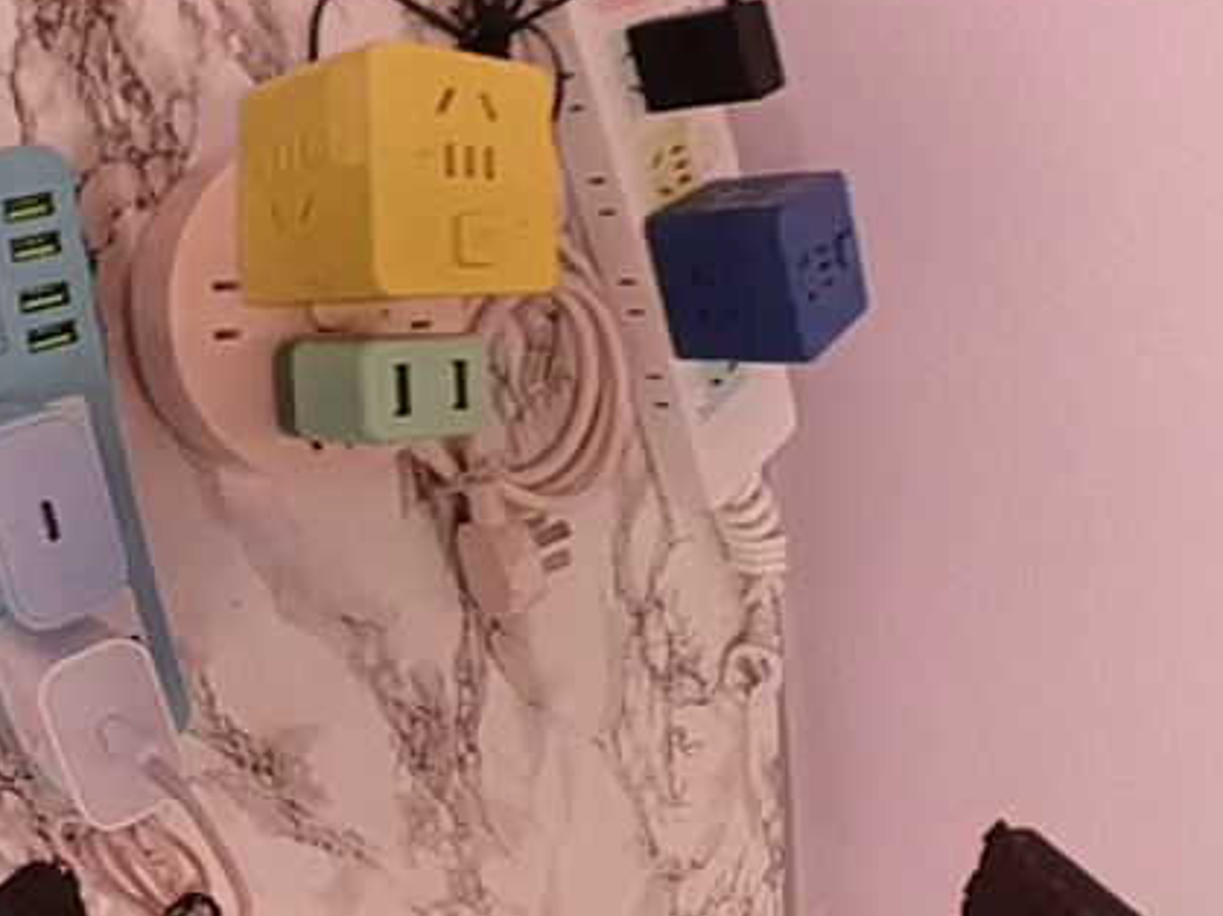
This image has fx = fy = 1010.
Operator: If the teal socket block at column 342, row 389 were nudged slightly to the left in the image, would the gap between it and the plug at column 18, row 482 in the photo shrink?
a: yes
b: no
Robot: a
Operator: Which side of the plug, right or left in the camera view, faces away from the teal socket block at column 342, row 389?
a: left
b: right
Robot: a
